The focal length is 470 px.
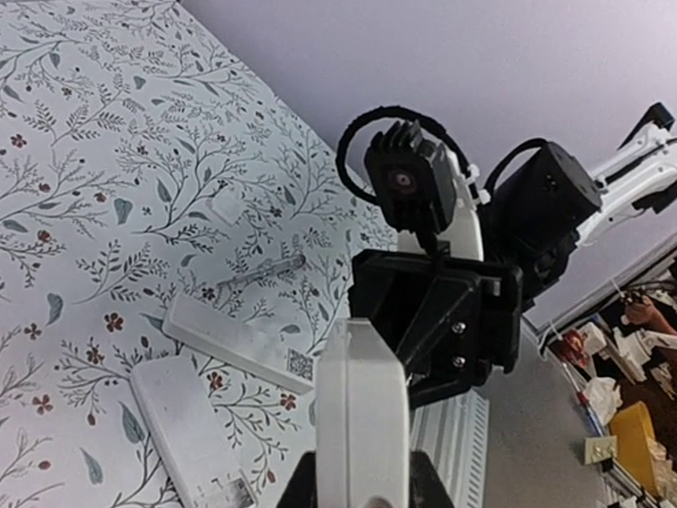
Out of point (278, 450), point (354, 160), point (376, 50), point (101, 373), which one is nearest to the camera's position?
point (101, 373)

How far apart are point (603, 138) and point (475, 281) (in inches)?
25.22

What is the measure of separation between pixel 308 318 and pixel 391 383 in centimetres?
43.0

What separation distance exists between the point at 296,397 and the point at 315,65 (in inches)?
23.38

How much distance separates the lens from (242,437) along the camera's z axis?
35.8 cm

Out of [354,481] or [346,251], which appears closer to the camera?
[354,481]

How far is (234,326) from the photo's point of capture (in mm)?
395

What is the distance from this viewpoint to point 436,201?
0.722 feet

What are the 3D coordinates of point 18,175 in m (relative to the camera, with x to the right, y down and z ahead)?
(-0.283, -0.065, 0.345)

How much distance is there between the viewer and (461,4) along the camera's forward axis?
67.5 cm

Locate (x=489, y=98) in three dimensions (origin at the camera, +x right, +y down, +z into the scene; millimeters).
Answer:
(252, -260, 730)

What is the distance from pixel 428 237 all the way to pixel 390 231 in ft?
1.68

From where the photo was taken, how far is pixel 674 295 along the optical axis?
2.638ft

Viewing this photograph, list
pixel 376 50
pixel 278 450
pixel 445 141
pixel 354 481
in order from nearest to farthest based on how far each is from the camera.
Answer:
pixel 354 481 → pixel 445 141 → pixel 278 450 → pixel 376 50

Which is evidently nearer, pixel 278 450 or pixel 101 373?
pixel 101 373

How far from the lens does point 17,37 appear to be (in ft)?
1.39

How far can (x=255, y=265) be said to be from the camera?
495mm

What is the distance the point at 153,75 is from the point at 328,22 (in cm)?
33.6

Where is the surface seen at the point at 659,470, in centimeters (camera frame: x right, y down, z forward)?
(93.2, 65.2, 105.8)

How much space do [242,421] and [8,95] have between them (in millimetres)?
390

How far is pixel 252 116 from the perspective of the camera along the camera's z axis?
682mm

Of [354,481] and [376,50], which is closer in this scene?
[354,481]

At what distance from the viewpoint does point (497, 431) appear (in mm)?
602
